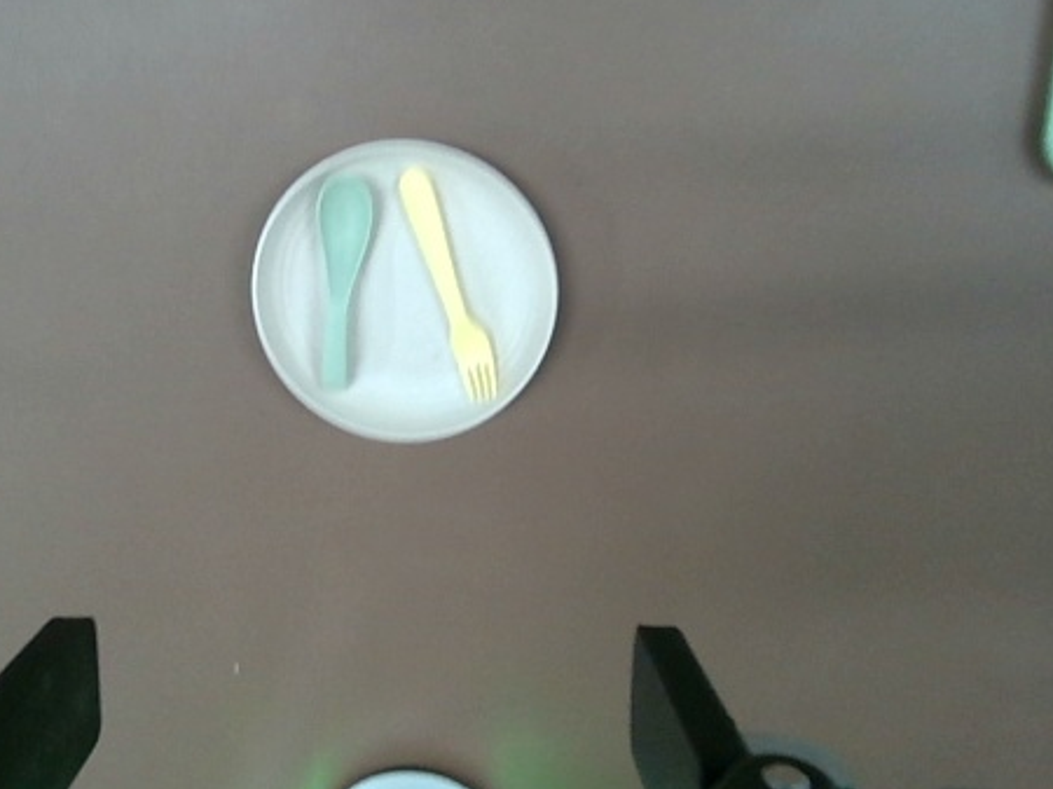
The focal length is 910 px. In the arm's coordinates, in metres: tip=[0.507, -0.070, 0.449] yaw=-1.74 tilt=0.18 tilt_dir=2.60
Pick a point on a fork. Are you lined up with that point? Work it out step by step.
Fork: at (445, 286)
Where the gripper would land: (453, 256)
Offset right in the picture: about -0.005 m
Offset up in the picture: about -0.020 m
Picture right, in the arm's axes = (cos(yaw), sin(yaw)) = (cos(-1.74), sin(-1.74)) = (-0.168, -0.986)
Picture up, in the arm's axes = (-sin(yaw), cos(yaw)) = (0.986, -0.168)
Move = offset right * picture right + offset up * picture up = -0.005 * (-0.168, -0.986) + (-0.020) * (0.986, -0.168) = (-0.019, 0.008) m
Target = tip + move = (0.507, -0.070) + (-0.019, 0.008) = (0.488, -0.062) m
Length of the move = sqrt((-0.019)^2 + 0.008^2) = 0.021 m
Lined up (within 0.02 m)? 0.021 >= 0.02, so no
